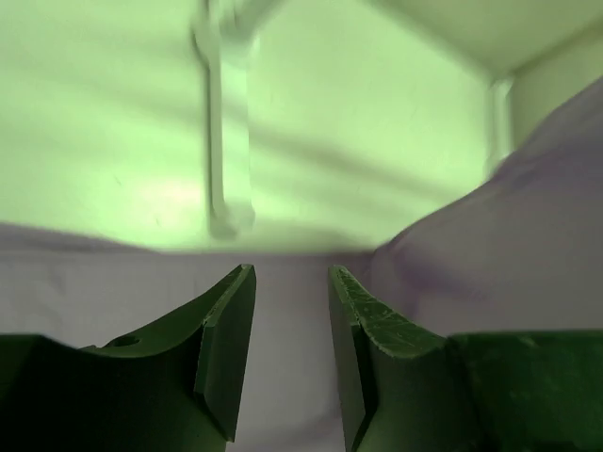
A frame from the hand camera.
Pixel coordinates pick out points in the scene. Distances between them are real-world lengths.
[request] Please estimate how far pixel (442, 201) lies from pixel (229, 208).
[reply] Approximately 391mm
[request] Please determine how far apart pixel (573, 80) and pixel (452, 386) are.
[reply] Approximately 857mm
[request] For this image, determine the depth of pixel (137, 111).
[reply] Approximately 324mm
[request] Of pixel (250, 136) and pixel (442, 201), which sits deeper in the scene?
[reply] Pixel (442, 201)
[request] Depth reading at pixel (229, 208)?
[reply] Approximately 333mm
[request] How far off is pixel (573, 80) from whoever took this picture?
[reply] Approximately 677mm
[request] For the log: distance between pixel (304, 409) and pixel (137, 111)?
[reply] Approximately 315mm
